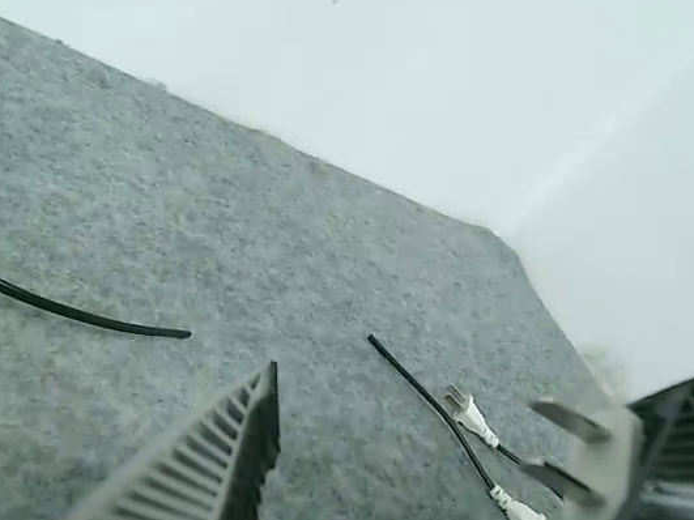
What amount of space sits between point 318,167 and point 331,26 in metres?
0.112

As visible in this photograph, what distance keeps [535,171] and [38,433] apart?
609 millimetres

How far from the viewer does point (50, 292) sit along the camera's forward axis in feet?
0.807

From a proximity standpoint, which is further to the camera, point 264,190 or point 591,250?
point 591,250

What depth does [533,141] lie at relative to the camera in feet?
2.145

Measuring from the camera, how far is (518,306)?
55.8 cm

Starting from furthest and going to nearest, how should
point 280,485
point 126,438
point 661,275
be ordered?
point 661,275 > point 280,485 > point 126,438

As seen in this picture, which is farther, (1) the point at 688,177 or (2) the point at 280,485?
(1) the point at 688,177

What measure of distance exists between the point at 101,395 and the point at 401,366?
0.640 feet

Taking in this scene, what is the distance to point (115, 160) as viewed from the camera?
0.329 m

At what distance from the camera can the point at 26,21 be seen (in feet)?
1.316

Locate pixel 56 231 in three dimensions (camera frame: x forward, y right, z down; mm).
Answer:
(269, -132, -13)

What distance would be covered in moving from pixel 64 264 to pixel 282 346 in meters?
0.114

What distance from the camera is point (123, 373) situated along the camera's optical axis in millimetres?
242

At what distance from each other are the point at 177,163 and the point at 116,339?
14.6 cm

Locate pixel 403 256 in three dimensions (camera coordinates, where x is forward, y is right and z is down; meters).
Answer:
(0.475, 0.045, -0.003)

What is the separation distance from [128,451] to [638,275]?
1.983 ft

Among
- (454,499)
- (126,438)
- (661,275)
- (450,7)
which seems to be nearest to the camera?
(126,438)

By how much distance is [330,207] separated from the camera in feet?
1.479

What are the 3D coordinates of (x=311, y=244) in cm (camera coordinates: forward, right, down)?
(40.0, -2.4, -1.0)

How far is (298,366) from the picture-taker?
1.021 feet

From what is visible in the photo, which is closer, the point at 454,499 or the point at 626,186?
the point at 454,499

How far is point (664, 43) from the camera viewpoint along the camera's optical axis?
24.01 inches
